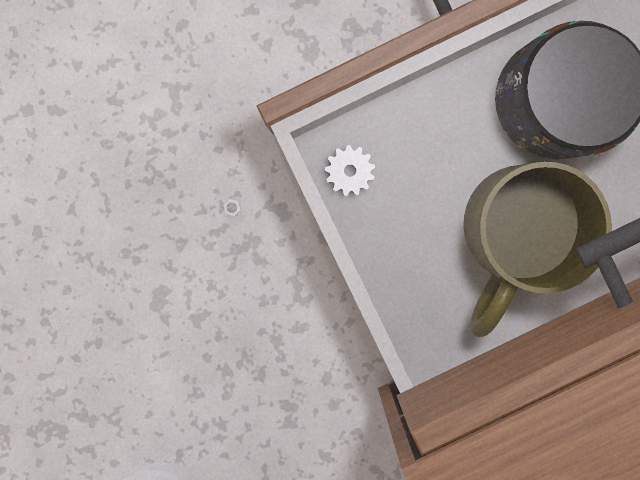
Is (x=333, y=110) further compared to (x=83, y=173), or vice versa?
(x=83, y=173)

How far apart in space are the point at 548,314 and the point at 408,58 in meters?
0.207

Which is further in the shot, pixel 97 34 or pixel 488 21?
pixel 97 34

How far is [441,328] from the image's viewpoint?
39.02 inches

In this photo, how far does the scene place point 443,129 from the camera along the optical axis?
0.987 m

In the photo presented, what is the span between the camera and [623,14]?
985mm

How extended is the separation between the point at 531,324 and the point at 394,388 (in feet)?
0.309

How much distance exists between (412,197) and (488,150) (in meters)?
0.055

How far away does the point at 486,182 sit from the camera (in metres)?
0.952

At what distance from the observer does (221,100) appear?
3.270 ft

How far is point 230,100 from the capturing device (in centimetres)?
99.7

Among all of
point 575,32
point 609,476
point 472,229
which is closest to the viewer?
point 609,476

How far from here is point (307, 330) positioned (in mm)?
1001

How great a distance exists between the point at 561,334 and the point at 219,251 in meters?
0.283

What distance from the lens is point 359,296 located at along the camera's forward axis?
88.5cm

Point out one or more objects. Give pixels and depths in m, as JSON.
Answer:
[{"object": "gear", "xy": [350, 160], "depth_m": 0.973}]

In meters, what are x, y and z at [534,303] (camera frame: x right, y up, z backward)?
(0.133, -0.039, -0.991)

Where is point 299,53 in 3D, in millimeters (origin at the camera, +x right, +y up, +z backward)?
(-13, 116, -996)
